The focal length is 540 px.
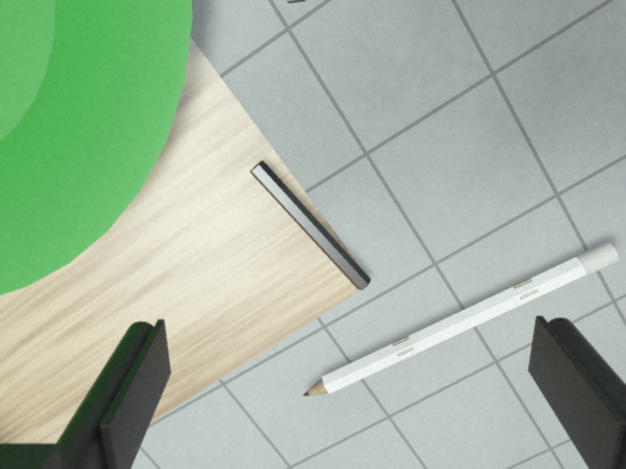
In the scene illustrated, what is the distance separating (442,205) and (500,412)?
0.100 metres

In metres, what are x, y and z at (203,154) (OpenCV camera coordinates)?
(-0.042, -0.031, 0.209)

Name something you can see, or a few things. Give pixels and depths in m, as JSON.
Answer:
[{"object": "pencil", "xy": [469, 318], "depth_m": 0.218}]

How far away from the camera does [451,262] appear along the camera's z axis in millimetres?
220

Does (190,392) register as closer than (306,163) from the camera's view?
No

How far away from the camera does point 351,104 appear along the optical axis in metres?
0.201

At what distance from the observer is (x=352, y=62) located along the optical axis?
0.197m

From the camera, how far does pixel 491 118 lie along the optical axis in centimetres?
20.1

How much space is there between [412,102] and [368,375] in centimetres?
11.7

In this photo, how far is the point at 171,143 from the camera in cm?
20.8

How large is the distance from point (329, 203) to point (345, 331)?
0.057m

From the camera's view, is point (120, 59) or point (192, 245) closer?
point (120, 59)

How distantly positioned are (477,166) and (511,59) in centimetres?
4.0

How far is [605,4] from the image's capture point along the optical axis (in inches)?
7.40

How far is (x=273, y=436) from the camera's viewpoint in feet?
0.818

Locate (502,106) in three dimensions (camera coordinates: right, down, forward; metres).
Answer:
(0.069, -0.047, 0.200)

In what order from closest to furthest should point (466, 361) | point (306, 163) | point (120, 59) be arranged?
point (120, 59) → point (306, 163) → point (466, 361)

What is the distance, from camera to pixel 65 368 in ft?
0.791
